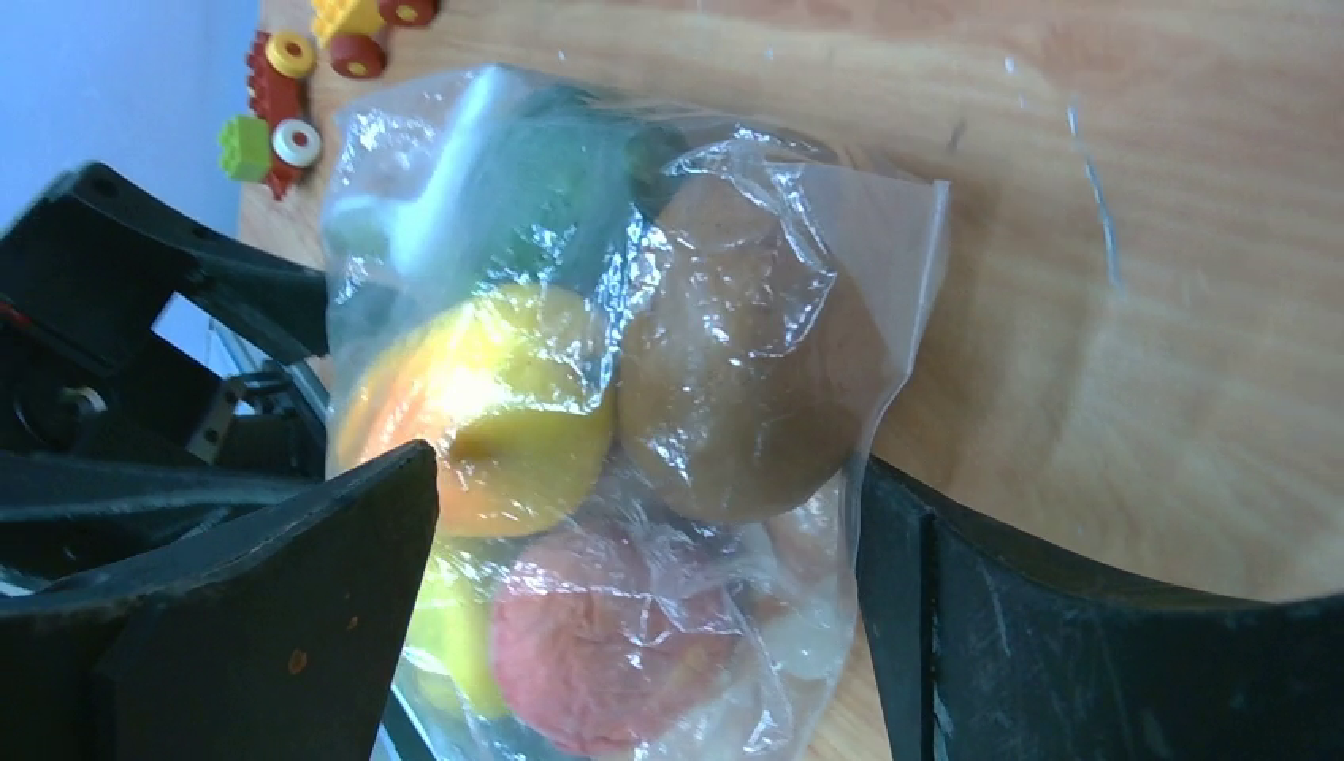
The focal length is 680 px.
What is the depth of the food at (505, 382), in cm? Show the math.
Physical size ≈ 5.3 cm
Edges: (439, 493), (562, 289)
Size in pixels = √((562 - 439)² + (493 - 289)²) = 238 px
Distance = focal length · physical size / size in pixels = 680 · 5.3 / 238 = 15.1 cm
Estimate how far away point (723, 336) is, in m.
0.125
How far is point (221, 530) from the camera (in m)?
0.095
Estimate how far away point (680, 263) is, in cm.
13.0
